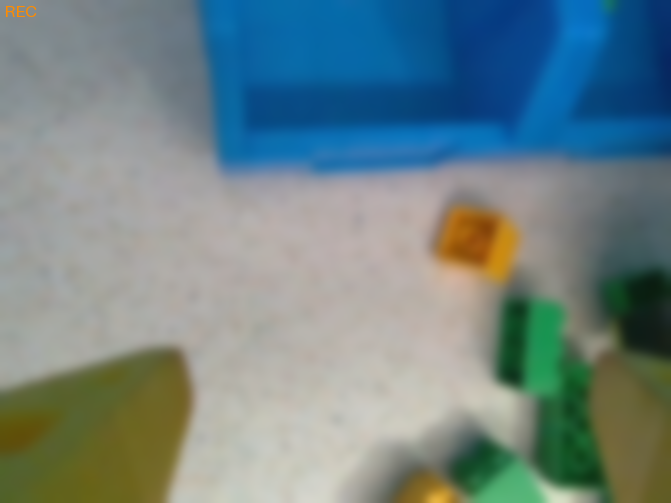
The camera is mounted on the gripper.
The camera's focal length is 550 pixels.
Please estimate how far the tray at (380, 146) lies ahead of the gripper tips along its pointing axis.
Approx. 16.8 centimetres.
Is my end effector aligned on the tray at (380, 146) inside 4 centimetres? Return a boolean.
true
